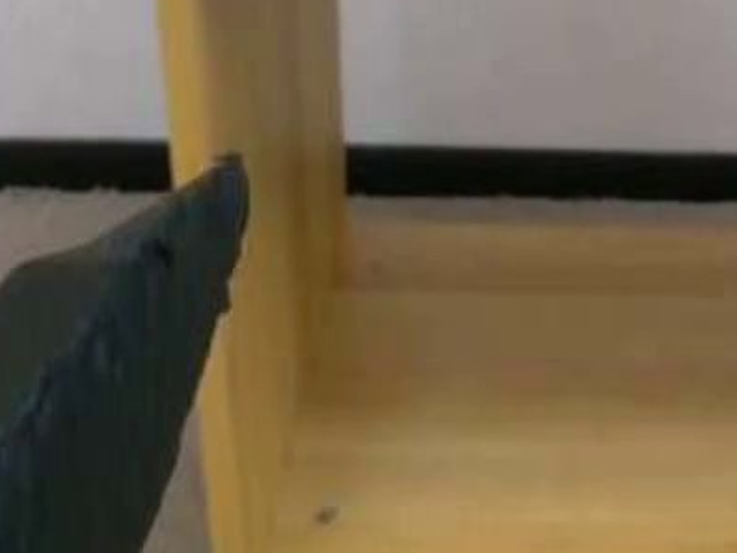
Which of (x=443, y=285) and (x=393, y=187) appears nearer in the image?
(x=443, y=285)

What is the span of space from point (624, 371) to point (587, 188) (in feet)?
1.43

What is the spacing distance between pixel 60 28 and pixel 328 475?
0.66 meters

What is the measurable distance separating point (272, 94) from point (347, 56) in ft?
1.72

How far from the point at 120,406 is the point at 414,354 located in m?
0.62

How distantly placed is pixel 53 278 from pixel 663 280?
2.395 feet

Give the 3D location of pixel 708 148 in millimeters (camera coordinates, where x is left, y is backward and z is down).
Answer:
(-417, -1052, -117)

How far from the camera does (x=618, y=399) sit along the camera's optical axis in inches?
25.96

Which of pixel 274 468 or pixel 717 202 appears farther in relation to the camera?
pixel 717 202

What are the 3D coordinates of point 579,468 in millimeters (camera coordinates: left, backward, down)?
(-145, -609, 99)

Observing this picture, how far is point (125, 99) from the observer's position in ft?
3.71

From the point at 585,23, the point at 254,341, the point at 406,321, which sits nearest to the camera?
the point at 254,341

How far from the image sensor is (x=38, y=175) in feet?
3.85

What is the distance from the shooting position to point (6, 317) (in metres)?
0.10

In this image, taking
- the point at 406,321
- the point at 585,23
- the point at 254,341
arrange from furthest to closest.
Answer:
1. the point at 585,23
2. the point at 406,321
3. the point at 254,341

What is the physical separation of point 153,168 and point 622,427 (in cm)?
69.4

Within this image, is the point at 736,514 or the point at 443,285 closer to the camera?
the point at 736,514

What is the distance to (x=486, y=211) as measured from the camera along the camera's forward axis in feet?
3.53

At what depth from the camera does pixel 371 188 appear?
1.12m

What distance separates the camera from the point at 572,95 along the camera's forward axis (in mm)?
1051

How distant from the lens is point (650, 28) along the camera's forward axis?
100.5cm

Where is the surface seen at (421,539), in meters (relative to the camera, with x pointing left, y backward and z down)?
(-0.036, -0.576, 0.122)

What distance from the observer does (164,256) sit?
106 mm
